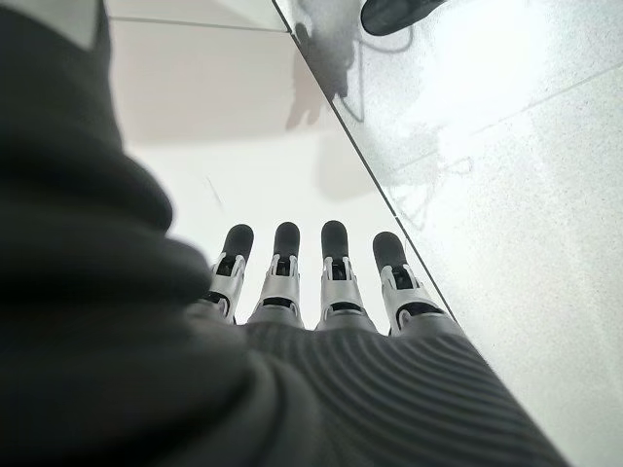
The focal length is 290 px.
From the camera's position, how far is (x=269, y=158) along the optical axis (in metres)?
0.272

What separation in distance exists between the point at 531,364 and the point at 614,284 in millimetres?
226

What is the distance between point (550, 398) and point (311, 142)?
761 mm

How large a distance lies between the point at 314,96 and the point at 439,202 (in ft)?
0.951

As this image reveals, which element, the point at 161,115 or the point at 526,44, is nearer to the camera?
the point at 161,115

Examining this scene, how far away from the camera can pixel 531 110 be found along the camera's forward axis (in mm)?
415

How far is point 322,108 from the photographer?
417 millimetres

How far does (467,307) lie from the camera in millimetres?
587

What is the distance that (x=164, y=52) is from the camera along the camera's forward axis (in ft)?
0.693

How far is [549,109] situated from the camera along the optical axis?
40.7cm

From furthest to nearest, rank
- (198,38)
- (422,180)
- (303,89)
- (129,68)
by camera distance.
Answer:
(422,180) → (303,89) → (198,38) → (129,68)

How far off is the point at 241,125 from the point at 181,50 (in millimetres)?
71

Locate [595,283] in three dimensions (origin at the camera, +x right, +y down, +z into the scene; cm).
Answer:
(52.8, 8.1, 48.5)

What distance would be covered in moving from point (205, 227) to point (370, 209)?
1.014 ft

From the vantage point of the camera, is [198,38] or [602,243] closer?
[198,38]

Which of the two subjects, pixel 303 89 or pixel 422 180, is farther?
pixel 422 180

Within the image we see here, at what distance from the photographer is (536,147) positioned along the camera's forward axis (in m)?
0.432

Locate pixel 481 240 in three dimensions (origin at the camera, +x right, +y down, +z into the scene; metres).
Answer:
(0.349, 0.008, 0.520)

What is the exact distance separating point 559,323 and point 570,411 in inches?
9.99

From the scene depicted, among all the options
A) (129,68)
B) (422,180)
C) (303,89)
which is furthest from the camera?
(422,180)

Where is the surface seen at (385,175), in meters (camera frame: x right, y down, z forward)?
(0.179, -0.110, 0.526)

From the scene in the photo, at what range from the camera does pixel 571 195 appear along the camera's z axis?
17.42 inches

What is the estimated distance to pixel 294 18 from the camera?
45.7 cm
